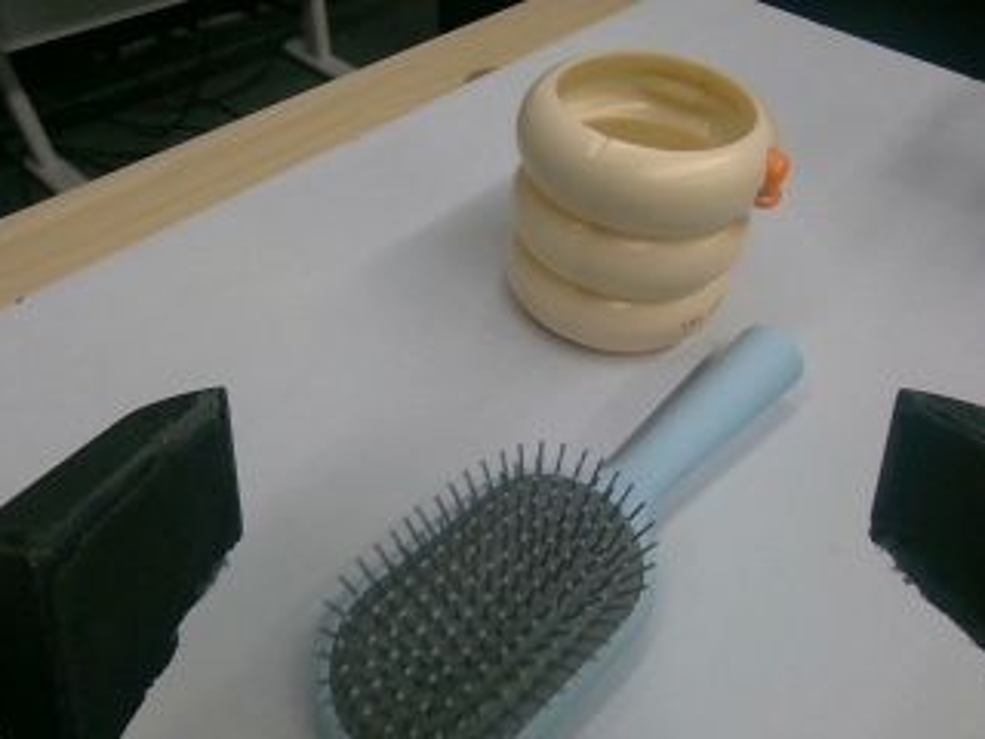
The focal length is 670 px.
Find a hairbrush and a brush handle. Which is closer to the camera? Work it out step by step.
Hairbrush: pixel (487, 608), depth ≈ 19.5 cm
Brush handle: pixel (743, 377), depth ≈ 26.6 cm
Comparison: 19.5 < 26.6
Closer: hairbrush
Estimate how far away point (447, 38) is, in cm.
54.3
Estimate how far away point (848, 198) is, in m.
0.40
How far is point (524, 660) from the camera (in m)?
0.19
